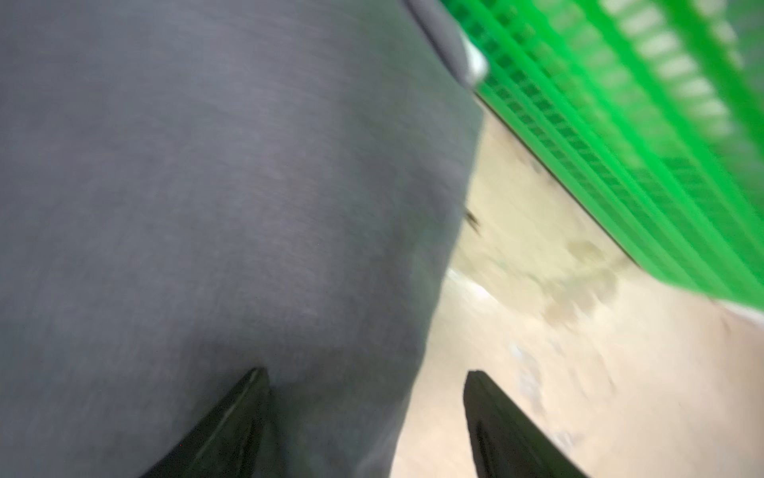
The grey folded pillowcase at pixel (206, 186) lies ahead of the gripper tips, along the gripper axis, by 2.0 cm.
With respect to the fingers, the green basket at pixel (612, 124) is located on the right.
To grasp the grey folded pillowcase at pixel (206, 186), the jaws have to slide left.
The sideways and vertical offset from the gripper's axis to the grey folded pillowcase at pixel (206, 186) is 5.3 cm to the left and 6.2 cm up.
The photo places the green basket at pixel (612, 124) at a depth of 9.1 cm.
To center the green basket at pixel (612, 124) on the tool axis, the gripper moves 8.2 cm to the right and 7.8 cm up.
